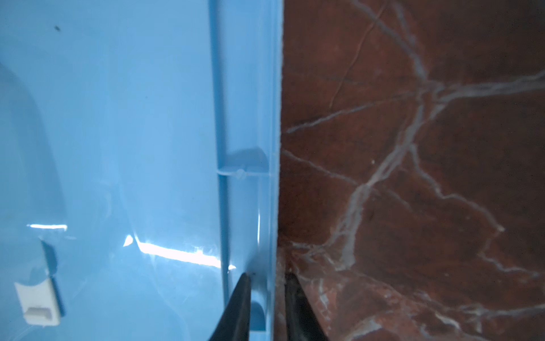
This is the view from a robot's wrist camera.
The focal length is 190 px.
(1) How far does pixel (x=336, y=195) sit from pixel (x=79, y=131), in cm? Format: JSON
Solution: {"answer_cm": 11.4}
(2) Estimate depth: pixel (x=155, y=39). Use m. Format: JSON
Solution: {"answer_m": 0.072}
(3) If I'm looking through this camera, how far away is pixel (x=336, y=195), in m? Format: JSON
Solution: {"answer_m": 0.086}
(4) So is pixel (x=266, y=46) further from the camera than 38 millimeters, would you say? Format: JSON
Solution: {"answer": true}
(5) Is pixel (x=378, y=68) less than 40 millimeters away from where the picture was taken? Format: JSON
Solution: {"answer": false}
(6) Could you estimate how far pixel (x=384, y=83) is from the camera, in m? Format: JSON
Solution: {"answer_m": 0.074}
